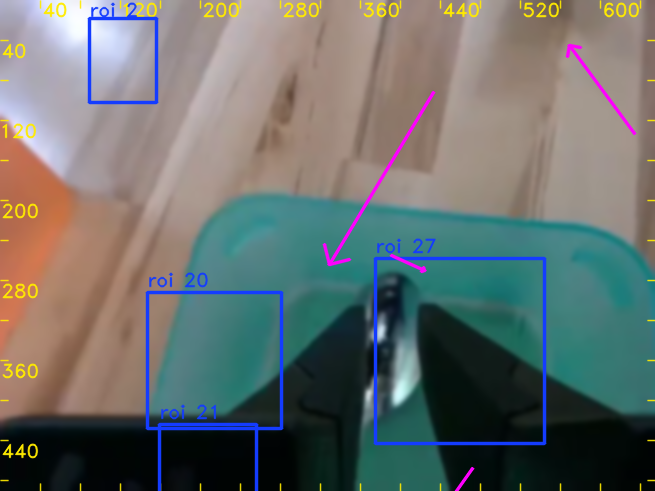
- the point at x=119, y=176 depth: 0.23 m
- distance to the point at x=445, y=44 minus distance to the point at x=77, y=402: 0.04 m
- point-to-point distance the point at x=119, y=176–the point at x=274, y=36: 0.11 m
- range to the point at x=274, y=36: 0.25 m
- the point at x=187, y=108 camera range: 0.24 m
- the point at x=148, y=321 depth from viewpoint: 0.20 m
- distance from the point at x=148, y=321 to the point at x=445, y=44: 0.20 m
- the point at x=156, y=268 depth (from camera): 0.21 m
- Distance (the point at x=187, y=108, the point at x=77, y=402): 0.15 m
